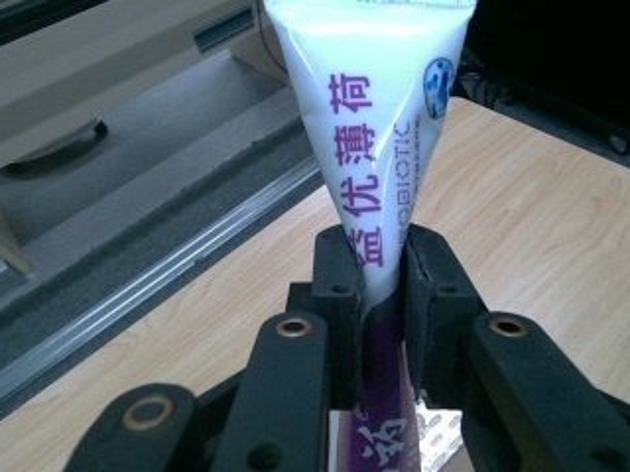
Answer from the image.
Point to a tube.
369,128

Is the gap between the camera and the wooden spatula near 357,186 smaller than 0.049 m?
This image doesn't seem to have a wooden spatula in it.

